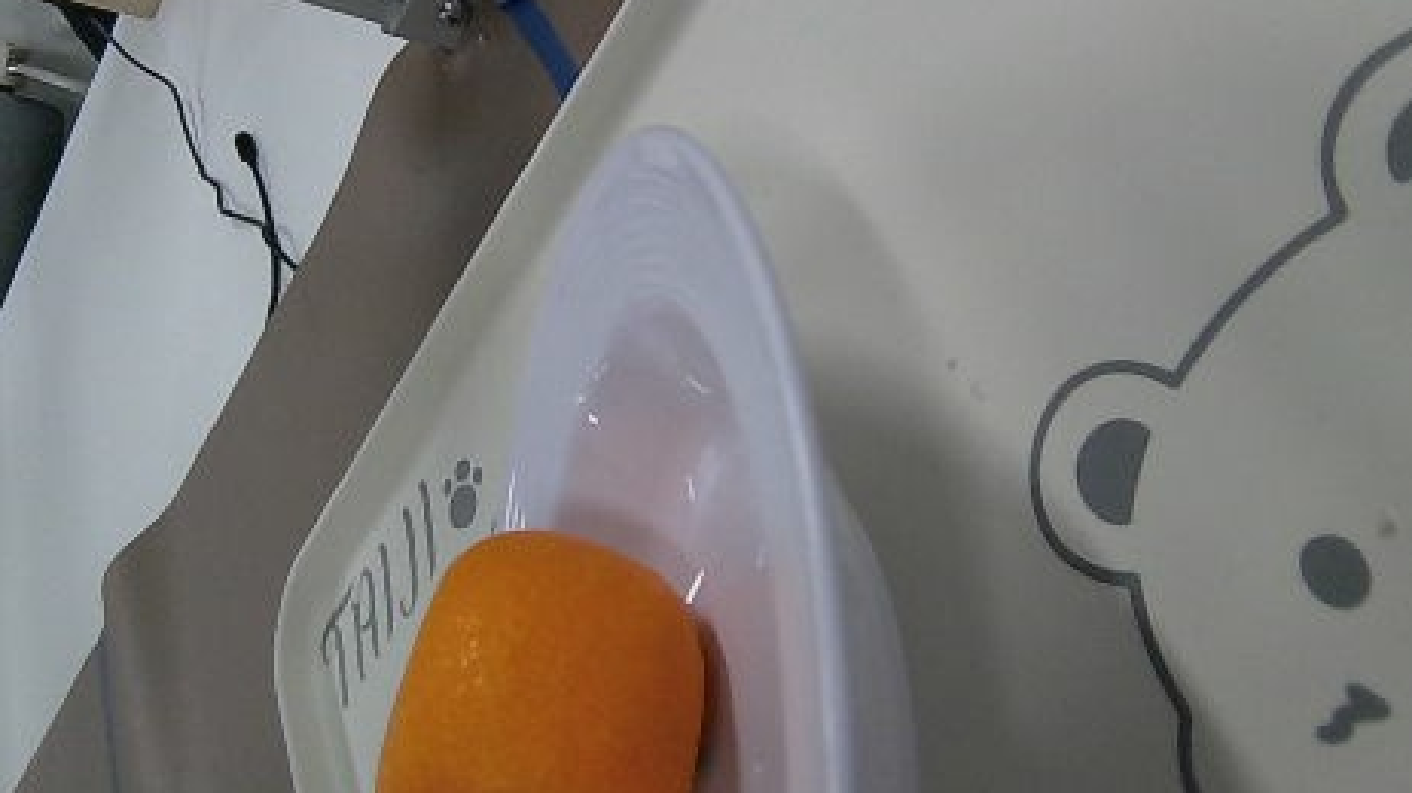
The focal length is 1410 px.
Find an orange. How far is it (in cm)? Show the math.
Pixel: (544, 739)
Edge pixels: (400, 687), (689, 783)
Apparent size = sqrt((689 - 400)**2 + (783 - 687)**2) = 305 px
True size ~ 4.6 cm
Distance = focal length * true size / apparent size = 1410 * 4.6 / 305 = 21.3 cm
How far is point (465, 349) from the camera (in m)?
0.408
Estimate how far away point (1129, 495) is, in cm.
22.7
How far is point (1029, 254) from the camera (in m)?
0.251
